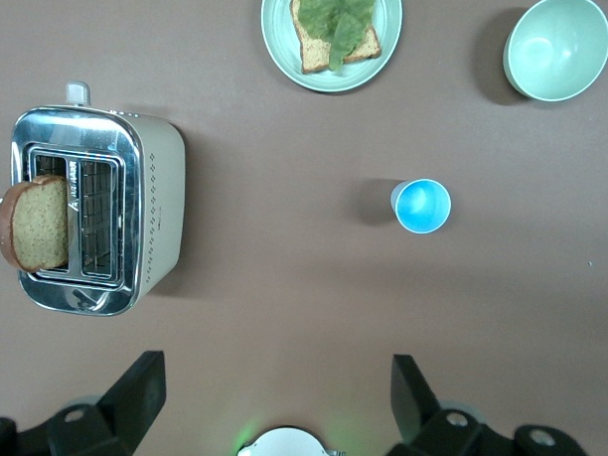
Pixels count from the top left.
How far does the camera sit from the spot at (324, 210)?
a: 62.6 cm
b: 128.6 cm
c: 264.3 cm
a
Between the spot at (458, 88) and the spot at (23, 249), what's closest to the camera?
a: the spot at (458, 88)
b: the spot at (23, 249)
b
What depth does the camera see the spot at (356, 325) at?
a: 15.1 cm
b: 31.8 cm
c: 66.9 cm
c
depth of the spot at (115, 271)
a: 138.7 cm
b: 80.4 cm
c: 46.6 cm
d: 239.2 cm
c
